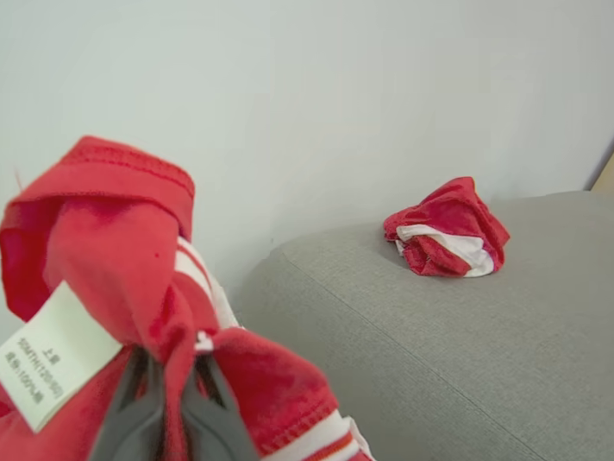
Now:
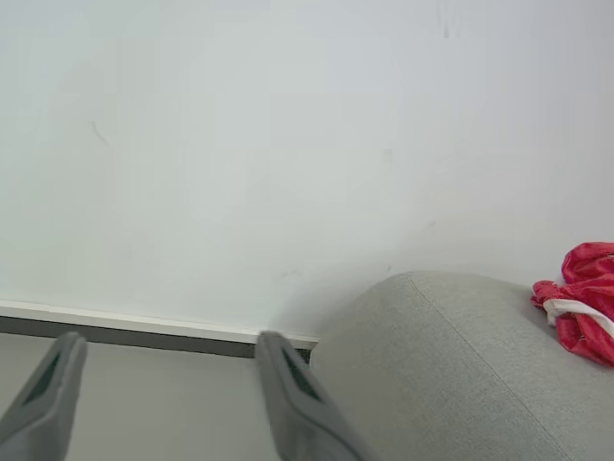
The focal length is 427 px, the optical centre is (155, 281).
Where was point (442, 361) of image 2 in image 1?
[323, 318]
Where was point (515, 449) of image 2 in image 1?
[392, 377]
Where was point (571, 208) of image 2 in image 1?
[406, 138]
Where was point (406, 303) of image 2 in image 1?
[284, 276]
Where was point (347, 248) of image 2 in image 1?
[230, 237]
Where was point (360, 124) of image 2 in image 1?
[197, 135]
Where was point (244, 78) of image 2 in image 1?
[77, 133]
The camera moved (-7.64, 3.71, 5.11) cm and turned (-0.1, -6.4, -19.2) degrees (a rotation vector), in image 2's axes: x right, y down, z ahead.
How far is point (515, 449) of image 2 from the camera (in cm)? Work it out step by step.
In image 1: (392, 377)
Lens distortion: too large to triangulate
Depth ≈ 39.3 cm
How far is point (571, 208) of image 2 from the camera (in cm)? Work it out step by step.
In image 1: (406, 138)
Lens distortion: too large to triangulate
Depth ≈ 70.9 cm
